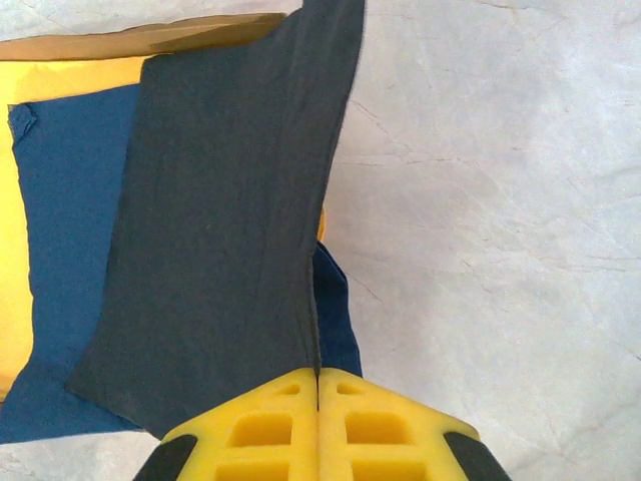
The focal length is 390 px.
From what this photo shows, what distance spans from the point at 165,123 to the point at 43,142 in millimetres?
78

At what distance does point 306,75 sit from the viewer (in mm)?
204

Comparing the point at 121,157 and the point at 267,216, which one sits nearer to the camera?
the point at 267,216

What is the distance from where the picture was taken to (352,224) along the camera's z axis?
0.802ft

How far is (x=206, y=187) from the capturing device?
22.1cm

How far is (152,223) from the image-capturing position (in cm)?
22.4

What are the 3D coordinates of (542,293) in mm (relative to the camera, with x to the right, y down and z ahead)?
(132, 30, 226)

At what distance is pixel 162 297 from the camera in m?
0.218

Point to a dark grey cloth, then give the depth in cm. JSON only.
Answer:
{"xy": [220, 220], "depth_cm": 21.7}

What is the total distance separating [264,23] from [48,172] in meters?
0.156

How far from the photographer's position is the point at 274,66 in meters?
0.216

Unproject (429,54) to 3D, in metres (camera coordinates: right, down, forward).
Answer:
(0.072, -0.118, 0.246)

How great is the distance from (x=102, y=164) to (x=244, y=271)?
109 mm

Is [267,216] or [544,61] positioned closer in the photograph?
[267,216]

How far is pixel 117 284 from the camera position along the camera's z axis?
0.742 feet

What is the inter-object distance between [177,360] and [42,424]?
7.3 cm

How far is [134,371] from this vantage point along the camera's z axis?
212 mm

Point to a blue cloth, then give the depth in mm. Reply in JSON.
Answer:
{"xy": [59, 230], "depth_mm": 234}
